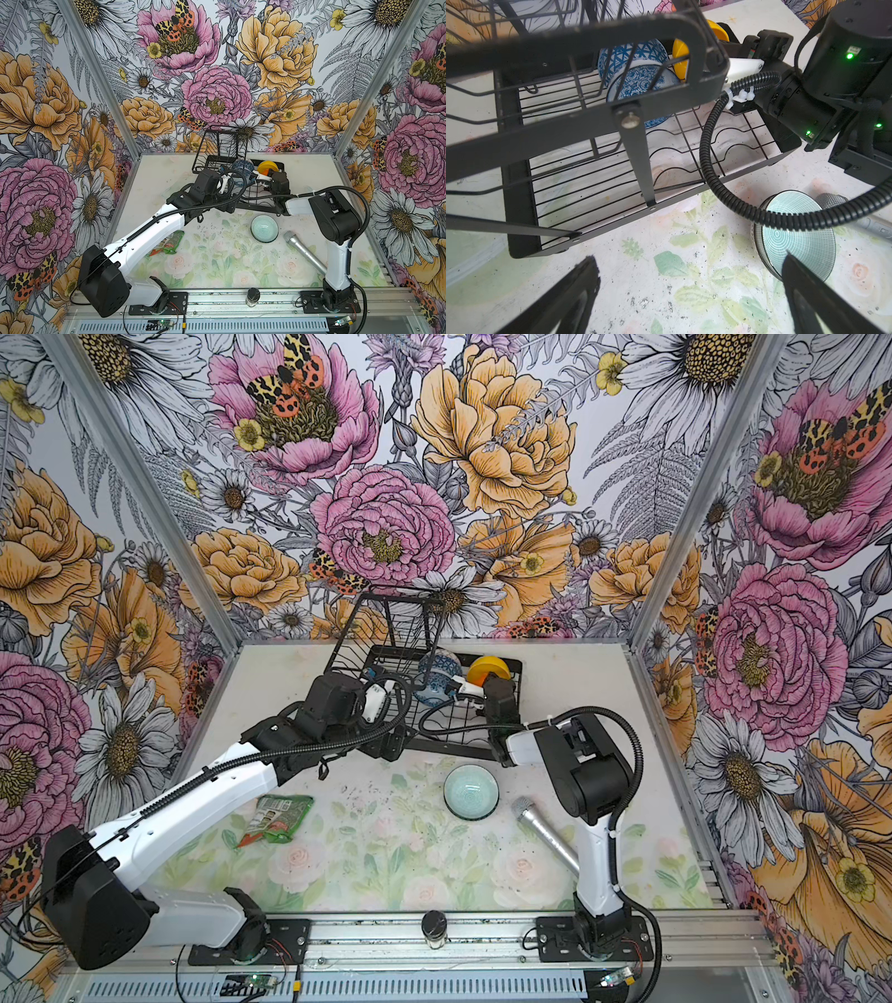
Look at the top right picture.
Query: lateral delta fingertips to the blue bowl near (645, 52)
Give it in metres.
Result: 0.062m left
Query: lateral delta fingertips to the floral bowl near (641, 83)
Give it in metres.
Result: 0.080m left
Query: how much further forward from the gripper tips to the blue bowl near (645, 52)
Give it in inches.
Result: 9.7in
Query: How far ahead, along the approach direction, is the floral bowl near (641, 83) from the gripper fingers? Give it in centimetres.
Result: 28.1cm
